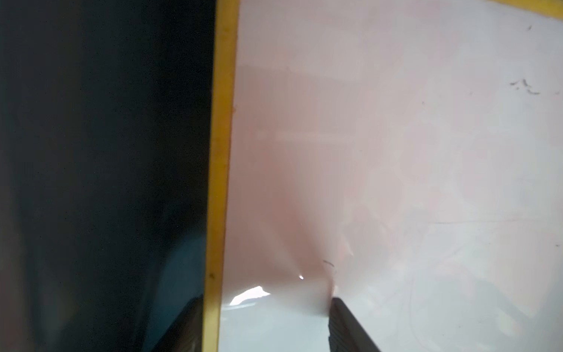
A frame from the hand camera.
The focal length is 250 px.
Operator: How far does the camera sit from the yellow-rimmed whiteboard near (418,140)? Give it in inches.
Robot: I'd estimate 3 inches.
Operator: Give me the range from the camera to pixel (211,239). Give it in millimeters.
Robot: Roughly 91 millimeters.
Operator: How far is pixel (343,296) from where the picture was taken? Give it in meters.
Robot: It's 0.12 meters away.
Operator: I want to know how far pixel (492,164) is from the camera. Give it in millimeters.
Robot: 100 millimeters.
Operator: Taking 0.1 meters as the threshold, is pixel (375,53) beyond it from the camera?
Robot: no
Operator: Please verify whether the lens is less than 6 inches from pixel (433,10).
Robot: yes
